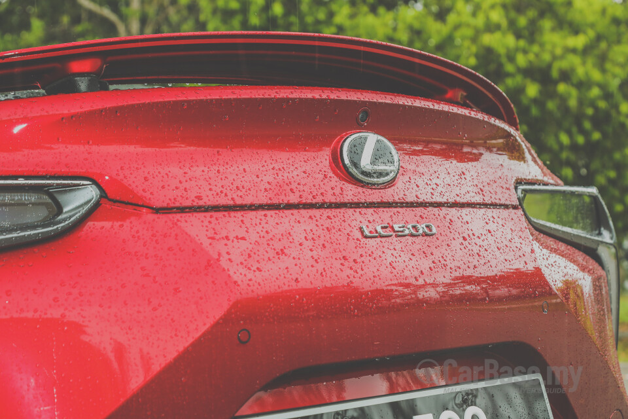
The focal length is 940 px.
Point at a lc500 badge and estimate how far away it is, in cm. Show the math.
Position in the image: (399, 230)
Opposite edges: (360, 230), (436, 229)
Size in pixels = √((436 - 360)² + (230 - 229)²) = 76 px
True size ≈ 13.5 cm
Distance from the camera = focal length · true size / size in pixels = 940 · 13.5 / 76 = 167.0 cm
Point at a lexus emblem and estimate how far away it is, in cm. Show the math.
Position in the image: (369, 158)
Opposite edges: (343, 141), (396, 175)
Size in pixels = √((396 - 343)² + (175 - 141)²) = 63 px
True size ≈ 11.5 cm
Distance from the camera = focal length · true size / size in pixels = 940 · 11.5 / 63 = 171.6 cm
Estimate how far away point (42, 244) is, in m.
1.485
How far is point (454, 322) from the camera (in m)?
1.658
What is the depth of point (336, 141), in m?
1.694
